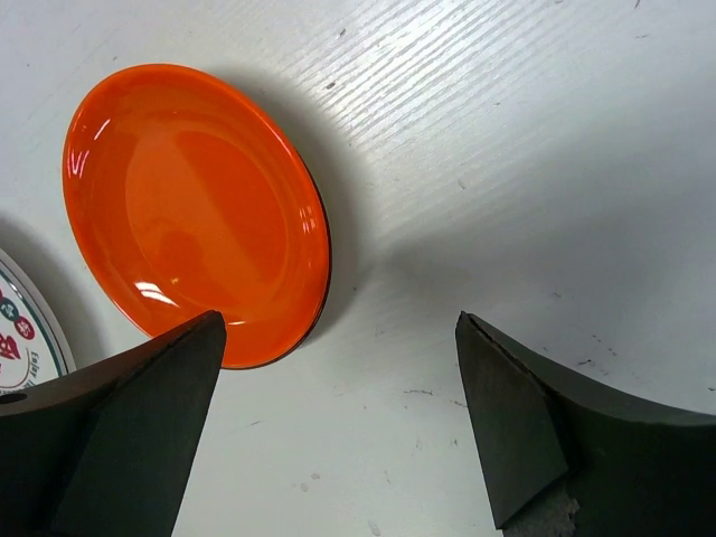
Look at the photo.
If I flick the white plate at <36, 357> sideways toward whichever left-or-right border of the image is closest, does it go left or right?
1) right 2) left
2)
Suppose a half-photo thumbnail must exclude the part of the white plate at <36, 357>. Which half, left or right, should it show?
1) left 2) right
2)
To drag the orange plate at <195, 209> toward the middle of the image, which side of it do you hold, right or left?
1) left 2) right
2)
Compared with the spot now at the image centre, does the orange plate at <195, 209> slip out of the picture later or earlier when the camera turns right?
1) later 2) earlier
2)
